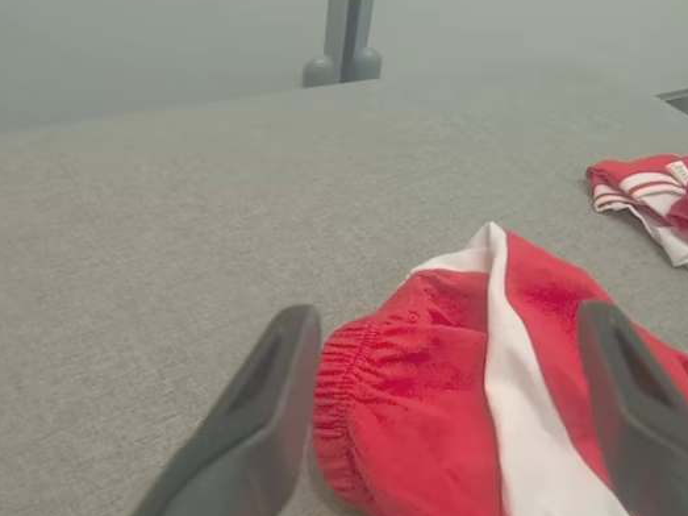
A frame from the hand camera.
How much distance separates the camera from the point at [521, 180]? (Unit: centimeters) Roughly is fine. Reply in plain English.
The estimated depth of the point at [521, 180] from the camera is 39 cm.
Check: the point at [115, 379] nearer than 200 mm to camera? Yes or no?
no
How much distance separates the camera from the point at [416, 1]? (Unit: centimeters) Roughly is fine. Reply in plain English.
Looking through the camera, the point at [416, 1] is about 83 cm away.
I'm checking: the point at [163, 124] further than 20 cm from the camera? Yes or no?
yes
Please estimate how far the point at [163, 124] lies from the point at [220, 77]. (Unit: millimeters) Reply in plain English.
A string stretched from the point at [163, 124] to the point at [220, 77] would measure 376 mm.
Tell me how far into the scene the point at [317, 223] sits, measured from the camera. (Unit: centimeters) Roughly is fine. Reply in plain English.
The point at [317, 223] lies at roughly 33 cm from the camera.
